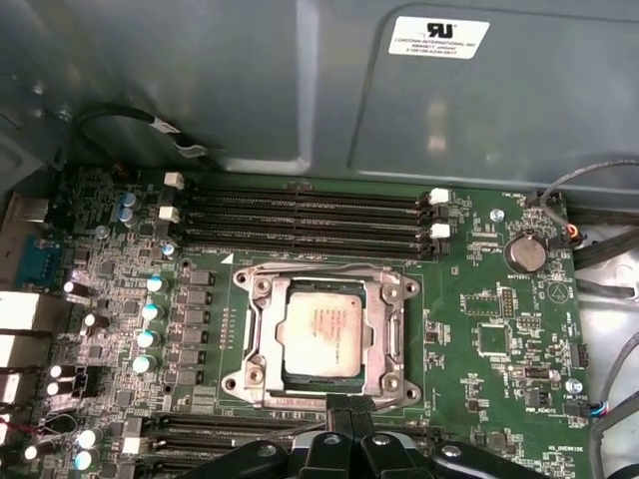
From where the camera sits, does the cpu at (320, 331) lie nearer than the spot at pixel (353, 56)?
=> no
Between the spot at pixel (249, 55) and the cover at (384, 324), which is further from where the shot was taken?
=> the cover at (384, 324)
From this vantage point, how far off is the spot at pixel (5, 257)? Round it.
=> 19 centimeters
